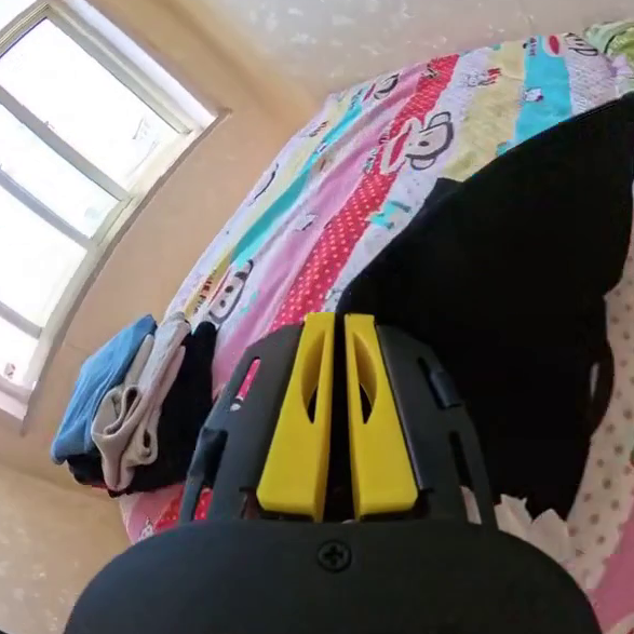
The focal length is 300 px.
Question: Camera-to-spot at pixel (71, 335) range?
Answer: 100.5 centimeters from the camera.

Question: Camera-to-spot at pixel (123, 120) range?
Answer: 110.1 centimeters from the camera.

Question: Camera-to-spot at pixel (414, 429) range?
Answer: 7.1 centimeters from the camera.

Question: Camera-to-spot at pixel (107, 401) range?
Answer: 40.7 centimeters from the camera.

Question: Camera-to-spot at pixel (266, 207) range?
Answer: 77.4 centimeters from the camera.

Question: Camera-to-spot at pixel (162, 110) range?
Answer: 117.3 centimeters from the camera.

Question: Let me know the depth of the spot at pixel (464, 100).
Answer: The spot at pixel (464, 100) sits about 48.0 centimeters away.

